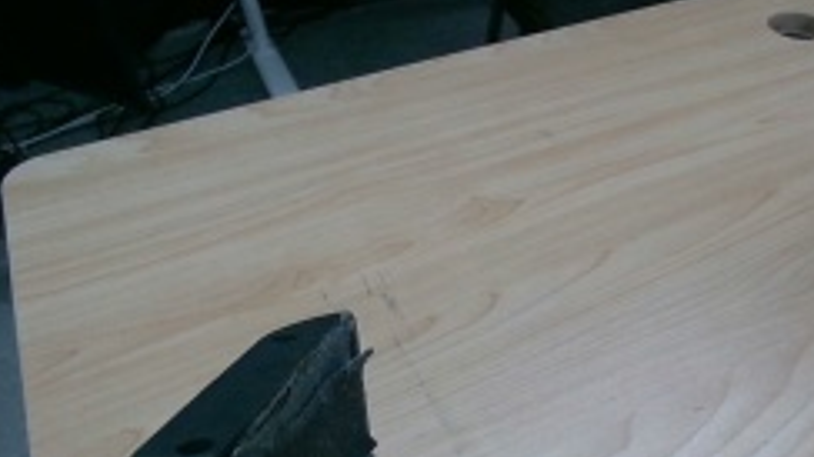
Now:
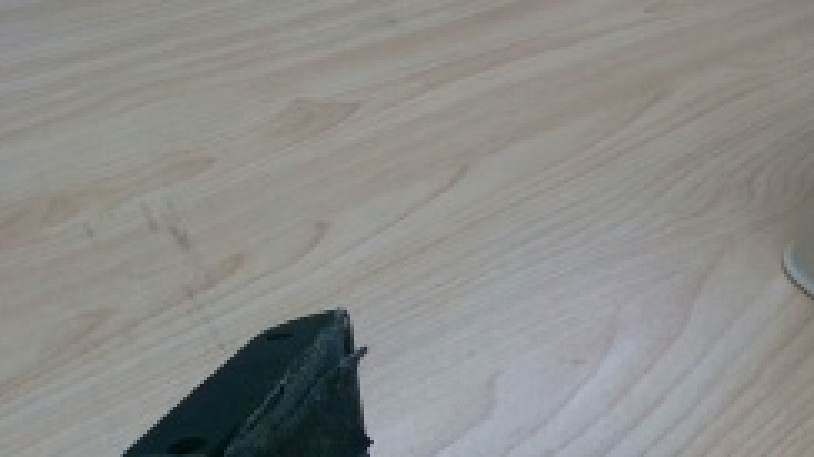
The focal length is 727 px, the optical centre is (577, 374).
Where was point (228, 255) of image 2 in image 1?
[426, 315]
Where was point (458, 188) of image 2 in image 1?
[602, 268]
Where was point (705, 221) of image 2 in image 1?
[806, 299]
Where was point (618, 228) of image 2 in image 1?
[733, 303]
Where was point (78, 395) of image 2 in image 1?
hidden
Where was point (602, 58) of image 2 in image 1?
[720, 163]
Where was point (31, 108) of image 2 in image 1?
[282, 203]
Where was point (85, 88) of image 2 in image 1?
[319, 187]
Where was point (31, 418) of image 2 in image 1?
hidden
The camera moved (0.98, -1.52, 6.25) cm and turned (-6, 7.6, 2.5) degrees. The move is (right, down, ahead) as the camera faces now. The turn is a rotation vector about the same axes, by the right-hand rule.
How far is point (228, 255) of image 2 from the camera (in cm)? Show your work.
Match in image 1: (426, 315)
Lens distortion: small
Corrected for the turn = (426, 315) rotated by (6, -7.6, -2.5) degrees = (315, 243)
Disparity in x = 315 - 228 = 87 px
Pixels from centre = 315 - 577 = -262 px
Depth = (focal length · move right - pixels from centre · move ahead) / disparity = (727 · 0.98 - (-262) · 6.25) / 87 = (712.46 - (-1637.5)) / 87 = 2349.96 / 87 = 27.0 cm
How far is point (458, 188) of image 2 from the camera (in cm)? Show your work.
Match in image 1: (602, 268)
Lens distortion: small
Corrected for the turn = (602, 268) rotated by (6, -7.6, -2.5) degrees = (498, 189)
Disparity in x = 498 - 458 = 40 px
Pixels from centre = 498 - 577 = -79 px
Depth = (focal length · move right - pixels from centre · move ahead) / disparity = (727 · 0.98 - (-79) · 6.25) / 40 = (712.46 - (-493.75)) / 40 = 1206.21 / 40 = 30.2 cm
